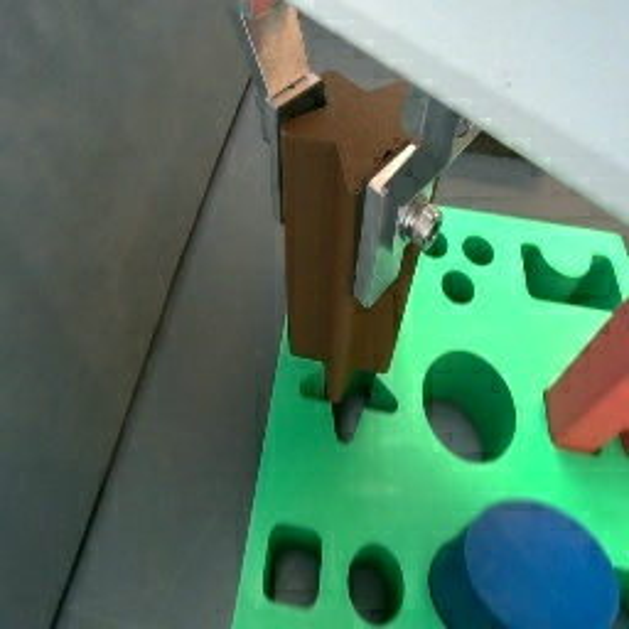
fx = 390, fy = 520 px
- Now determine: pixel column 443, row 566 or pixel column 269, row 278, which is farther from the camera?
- pixel column 269, row 278
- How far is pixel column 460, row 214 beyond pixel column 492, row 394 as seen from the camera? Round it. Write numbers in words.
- five centimetres
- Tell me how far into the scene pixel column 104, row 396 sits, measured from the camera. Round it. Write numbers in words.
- twenty-six centimetres
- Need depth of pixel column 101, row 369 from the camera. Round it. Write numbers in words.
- twenty-six centimetres
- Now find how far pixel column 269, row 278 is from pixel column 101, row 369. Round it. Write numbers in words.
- thirteen centimetres
